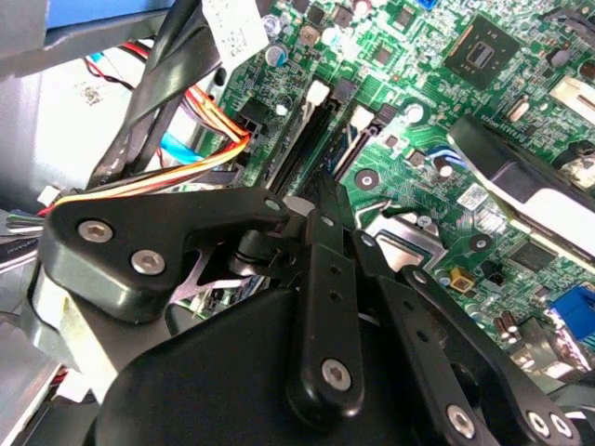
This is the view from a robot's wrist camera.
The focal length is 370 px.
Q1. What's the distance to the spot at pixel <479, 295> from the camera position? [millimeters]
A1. Estimated at 222 mm.

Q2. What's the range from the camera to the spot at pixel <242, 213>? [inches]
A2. Looks like 4.2 in.

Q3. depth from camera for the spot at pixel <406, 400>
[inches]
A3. The camera is 2.9 in from the spot at pixel <406, 400>.

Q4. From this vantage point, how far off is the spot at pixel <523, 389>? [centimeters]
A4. Depth: 9.0 cm.

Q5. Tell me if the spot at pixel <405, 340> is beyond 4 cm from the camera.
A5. Yes.

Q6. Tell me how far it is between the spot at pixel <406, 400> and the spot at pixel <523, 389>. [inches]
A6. Roughly 1.5 in.

